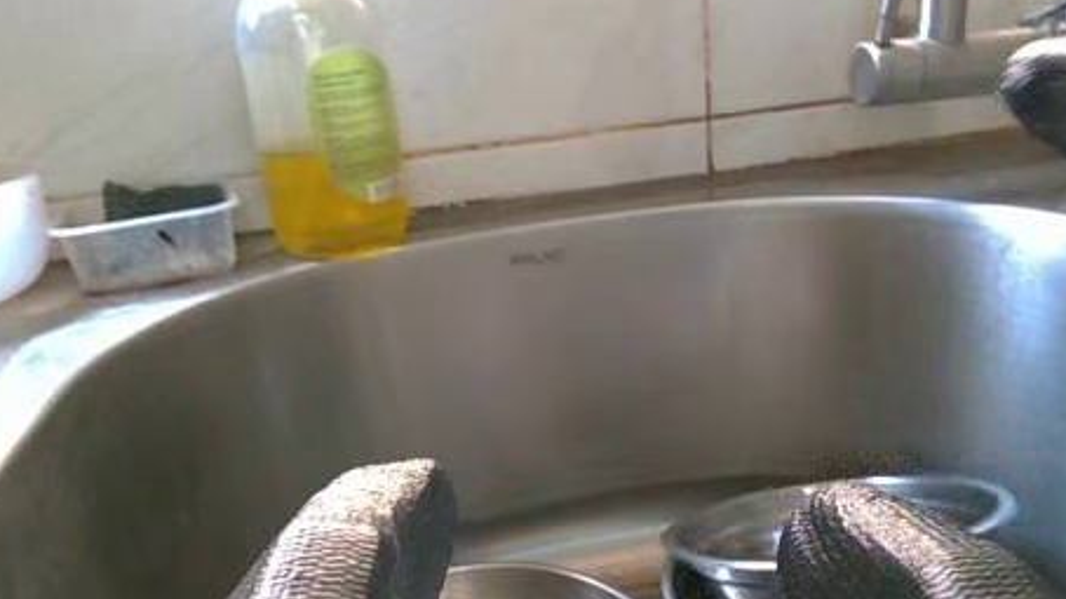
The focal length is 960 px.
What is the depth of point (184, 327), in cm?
42.4
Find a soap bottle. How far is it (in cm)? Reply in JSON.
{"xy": [308, 62], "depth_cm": 44.7}
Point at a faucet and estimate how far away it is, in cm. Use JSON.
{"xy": [952, 59], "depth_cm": 46.1}
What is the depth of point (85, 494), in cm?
33.3
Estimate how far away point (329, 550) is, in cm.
7.3
